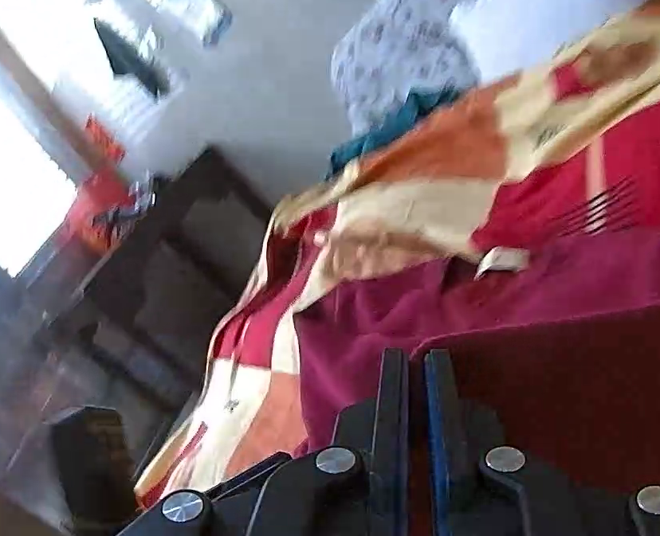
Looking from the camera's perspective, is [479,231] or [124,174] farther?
[124,174]

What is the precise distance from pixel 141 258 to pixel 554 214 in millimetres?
1655

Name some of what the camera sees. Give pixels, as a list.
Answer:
- dark cabinet [153,267]

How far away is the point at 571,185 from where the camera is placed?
404 mm

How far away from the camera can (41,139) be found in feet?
7.83

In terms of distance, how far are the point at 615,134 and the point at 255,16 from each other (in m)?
1.39

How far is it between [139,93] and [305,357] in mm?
1978

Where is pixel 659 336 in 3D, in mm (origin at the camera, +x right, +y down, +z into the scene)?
(89, 21, 111)

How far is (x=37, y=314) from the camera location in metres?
2.26

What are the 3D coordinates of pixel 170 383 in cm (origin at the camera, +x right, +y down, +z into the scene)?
(-86.8, 62.0, 248.6)

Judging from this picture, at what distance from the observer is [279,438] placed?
1.654 feet

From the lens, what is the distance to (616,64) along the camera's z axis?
40.2 cm

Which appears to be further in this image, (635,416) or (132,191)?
(132,191)

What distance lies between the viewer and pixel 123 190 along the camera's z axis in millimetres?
2198

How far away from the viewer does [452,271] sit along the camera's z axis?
429 mm

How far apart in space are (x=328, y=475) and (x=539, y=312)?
270mm

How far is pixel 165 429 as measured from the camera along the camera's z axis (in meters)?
2.50

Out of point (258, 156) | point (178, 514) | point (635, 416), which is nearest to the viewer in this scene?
point (178, 514)
